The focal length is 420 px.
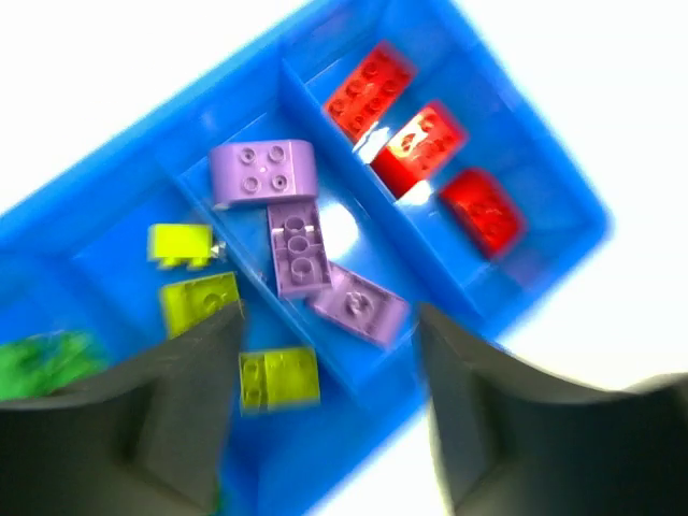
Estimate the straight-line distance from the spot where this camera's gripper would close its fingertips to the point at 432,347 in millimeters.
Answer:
45

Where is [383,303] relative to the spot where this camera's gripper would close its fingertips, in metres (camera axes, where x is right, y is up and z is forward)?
(0.029, -0.010, 0.119)

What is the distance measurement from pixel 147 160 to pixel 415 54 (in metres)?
0.17

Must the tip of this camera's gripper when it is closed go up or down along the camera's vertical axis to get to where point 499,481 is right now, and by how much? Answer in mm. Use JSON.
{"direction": "down", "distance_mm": 18}

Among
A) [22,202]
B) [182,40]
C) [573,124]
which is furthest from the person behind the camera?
[573,124]

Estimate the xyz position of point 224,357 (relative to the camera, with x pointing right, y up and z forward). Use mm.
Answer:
(-36, -29, 121)

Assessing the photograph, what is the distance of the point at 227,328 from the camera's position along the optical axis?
4.93 inches

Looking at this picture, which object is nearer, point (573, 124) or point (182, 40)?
point (182, 40)

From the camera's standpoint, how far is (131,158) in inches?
7.88

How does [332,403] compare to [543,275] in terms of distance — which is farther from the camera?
[332,403]

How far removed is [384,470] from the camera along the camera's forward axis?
0.29 meters

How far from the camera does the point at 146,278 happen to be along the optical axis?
262 millimetres

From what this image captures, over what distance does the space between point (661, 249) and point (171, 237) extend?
0.36 metres

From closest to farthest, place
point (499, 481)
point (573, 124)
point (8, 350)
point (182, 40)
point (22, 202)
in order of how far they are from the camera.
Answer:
1. point (499, 481)
2. point (22, 202)
3. point (8, 350)
4. point (182, 40)
5. point (573, 124)

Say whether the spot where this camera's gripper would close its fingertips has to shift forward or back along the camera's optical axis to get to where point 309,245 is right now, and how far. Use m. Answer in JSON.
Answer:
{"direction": "forward", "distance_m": 0.103}

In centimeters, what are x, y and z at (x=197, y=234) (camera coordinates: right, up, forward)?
(-8.6, 1.3, 23.9)

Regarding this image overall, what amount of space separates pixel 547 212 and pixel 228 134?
0.674 feet

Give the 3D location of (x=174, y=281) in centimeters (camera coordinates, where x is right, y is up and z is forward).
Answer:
(-10.9, -1.4, 26.4)

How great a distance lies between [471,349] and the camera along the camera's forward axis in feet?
0.32

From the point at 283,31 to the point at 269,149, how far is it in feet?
0.20

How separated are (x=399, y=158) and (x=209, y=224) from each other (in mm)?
125

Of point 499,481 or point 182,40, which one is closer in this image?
point 499,481

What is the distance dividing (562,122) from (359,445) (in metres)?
0.28

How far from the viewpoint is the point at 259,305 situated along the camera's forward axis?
0.27 m

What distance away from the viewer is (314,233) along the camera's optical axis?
26.3 cm

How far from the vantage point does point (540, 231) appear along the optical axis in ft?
0.91

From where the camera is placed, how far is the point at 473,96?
0.25 meters
